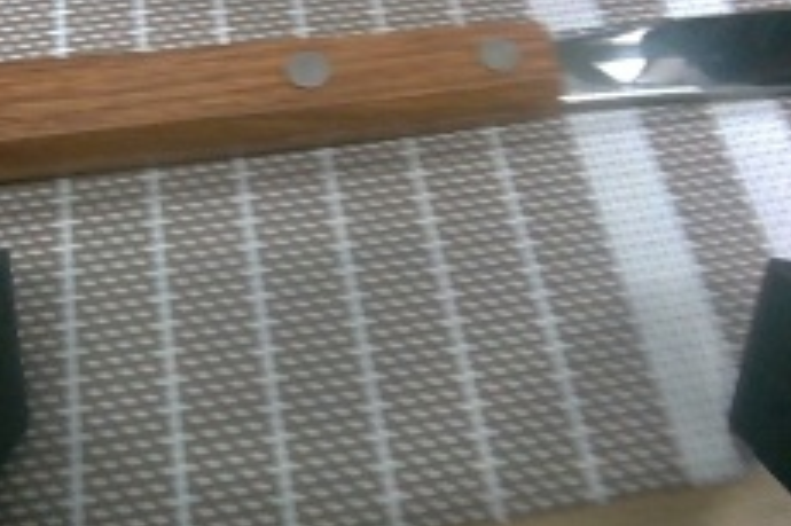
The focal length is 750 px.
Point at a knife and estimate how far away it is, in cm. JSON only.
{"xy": [94, 111], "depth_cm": 9.9}
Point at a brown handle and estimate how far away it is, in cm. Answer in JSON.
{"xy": [22, 118], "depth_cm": 9.8}
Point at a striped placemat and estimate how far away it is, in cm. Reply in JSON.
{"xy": [383, 342], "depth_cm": 10.1}
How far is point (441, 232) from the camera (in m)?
0.11
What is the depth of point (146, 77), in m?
0.10
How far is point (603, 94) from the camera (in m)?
0.11
